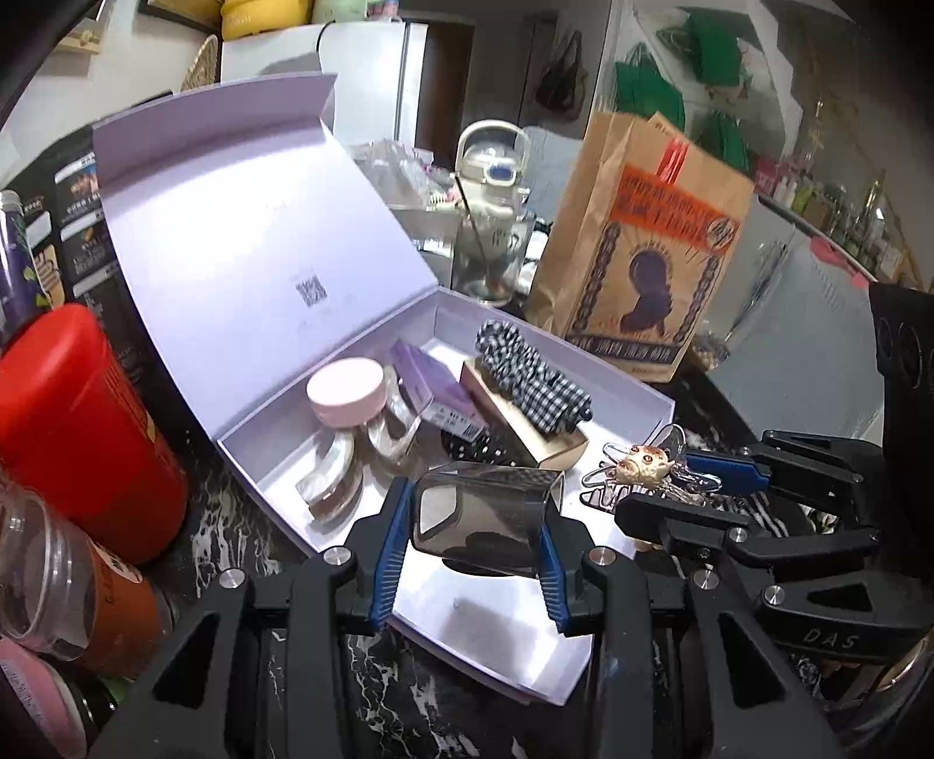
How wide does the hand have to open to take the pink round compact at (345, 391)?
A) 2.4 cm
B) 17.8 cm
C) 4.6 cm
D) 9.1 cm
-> C)
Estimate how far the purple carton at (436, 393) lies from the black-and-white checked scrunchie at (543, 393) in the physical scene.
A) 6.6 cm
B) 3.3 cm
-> A)
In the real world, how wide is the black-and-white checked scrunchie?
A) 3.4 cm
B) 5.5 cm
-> A)
